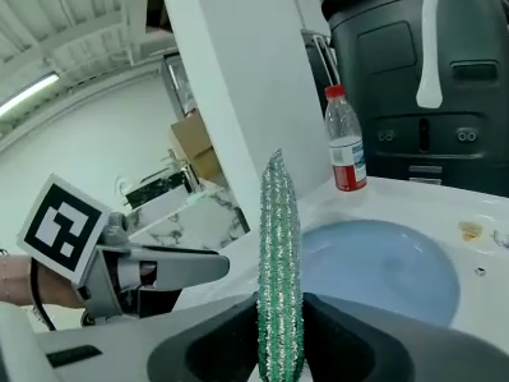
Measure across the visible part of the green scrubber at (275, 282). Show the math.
Actual span ≈ 2.1 cm
Edges: (259, 283), (300, 281)
Apparent span = √((300 − 259)² + (283 − 281)²) = 41 px
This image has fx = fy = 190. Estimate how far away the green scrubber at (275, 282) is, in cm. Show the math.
Distance = focal length × actual span / apparent span = 190 × 2.1 / 41 = 9.7 cm
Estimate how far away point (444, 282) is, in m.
0.173
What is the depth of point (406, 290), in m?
0.203
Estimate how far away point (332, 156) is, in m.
0.344
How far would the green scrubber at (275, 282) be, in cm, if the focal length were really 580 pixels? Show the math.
Distance = focal length × actual span / apparent span = 580 × 2.1 / 41 = 29.7 cm
